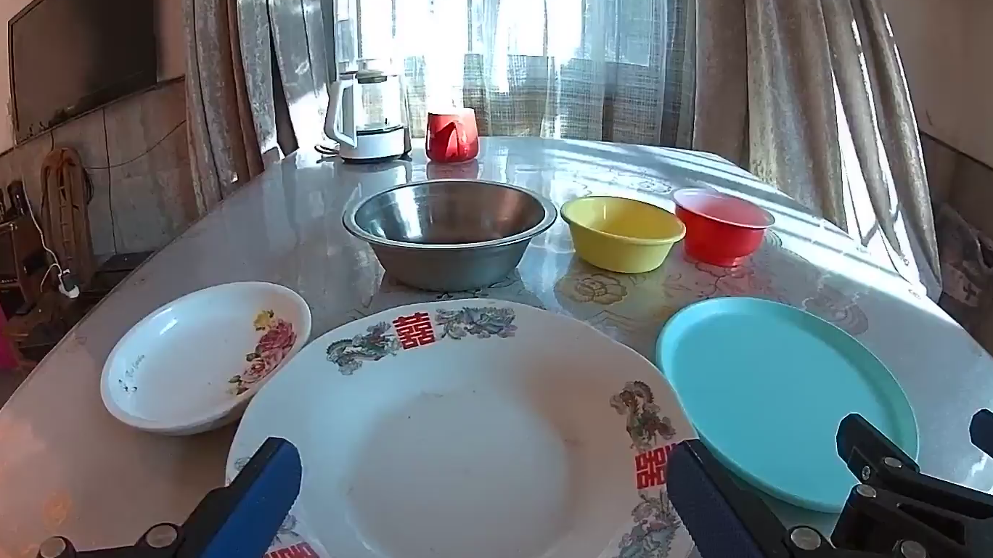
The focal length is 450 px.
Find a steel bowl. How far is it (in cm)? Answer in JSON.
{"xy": [475, 224], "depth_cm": 42.6}
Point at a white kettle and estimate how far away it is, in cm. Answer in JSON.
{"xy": [366, 109], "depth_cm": 71.7}
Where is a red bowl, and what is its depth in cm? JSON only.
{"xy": [725, 227], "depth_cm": 36.4}
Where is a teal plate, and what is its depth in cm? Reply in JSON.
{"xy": [766, 378], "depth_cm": 25.4}
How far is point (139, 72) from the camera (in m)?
1.01
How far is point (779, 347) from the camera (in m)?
0.28
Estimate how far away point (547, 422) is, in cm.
21.9
